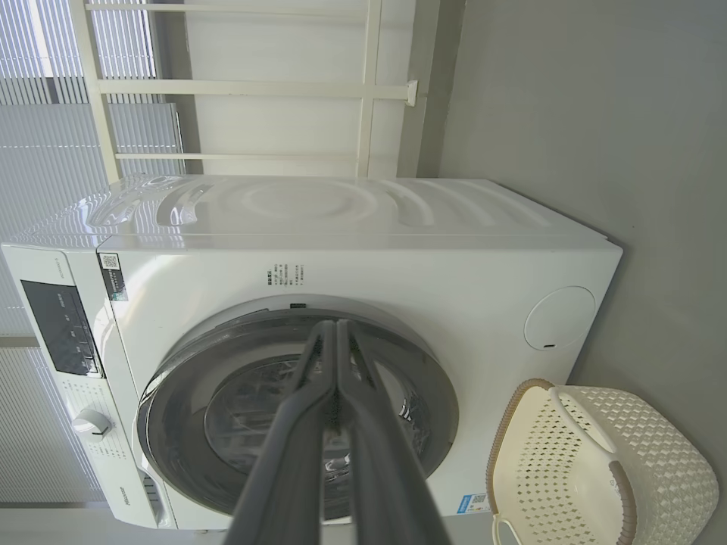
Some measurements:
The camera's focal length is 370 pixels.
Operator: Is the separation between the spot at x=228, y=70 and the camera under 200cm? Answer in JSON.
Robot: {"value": true}
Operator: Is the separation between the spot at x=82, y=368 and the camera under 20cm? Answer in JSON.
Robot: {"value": false}
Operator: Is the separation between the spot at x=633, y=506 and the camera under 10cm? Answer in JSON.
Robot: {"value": false}
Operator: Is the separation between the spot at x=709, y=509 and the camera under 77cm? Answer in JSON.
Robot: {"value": true}
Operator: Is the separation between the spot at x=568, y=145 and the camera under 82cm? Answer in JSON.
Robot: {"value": true}
